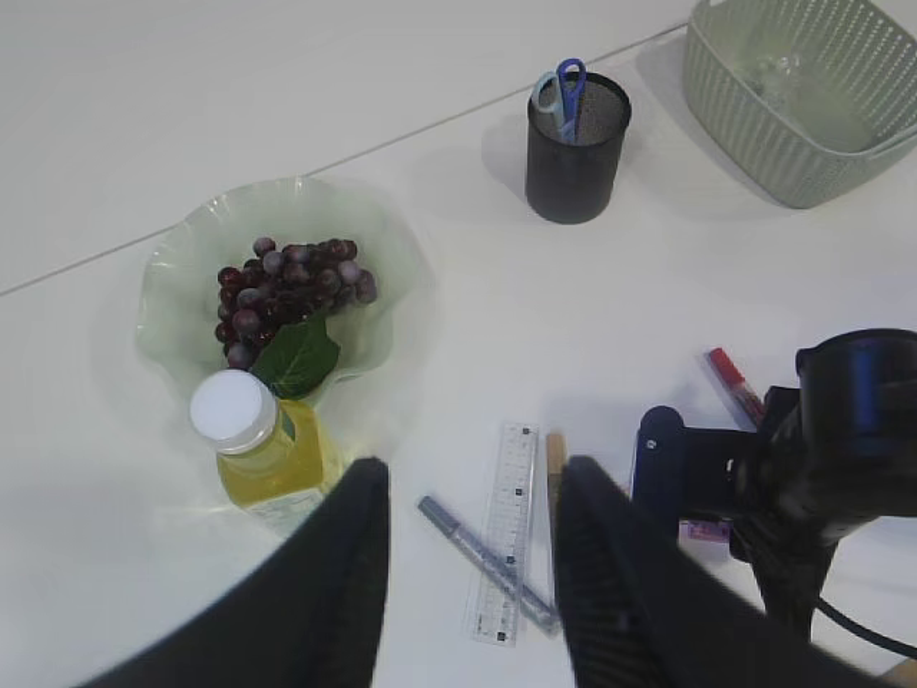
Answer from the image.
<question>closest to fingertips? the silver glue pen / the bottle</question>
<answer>the bottle</answer>
